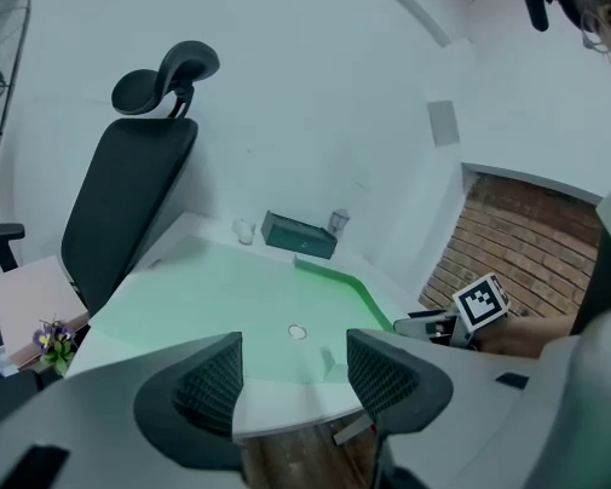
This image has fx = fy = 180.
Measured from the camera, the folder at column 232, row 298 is 26.7 centimetres away.
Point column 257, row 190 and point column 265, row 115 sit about 25.2 centimetres from each other.
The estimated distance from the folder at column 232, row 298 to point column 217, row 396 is 22.5 centimetres.
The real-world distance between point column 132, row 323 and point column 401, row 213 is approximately 103.3 centimetres.
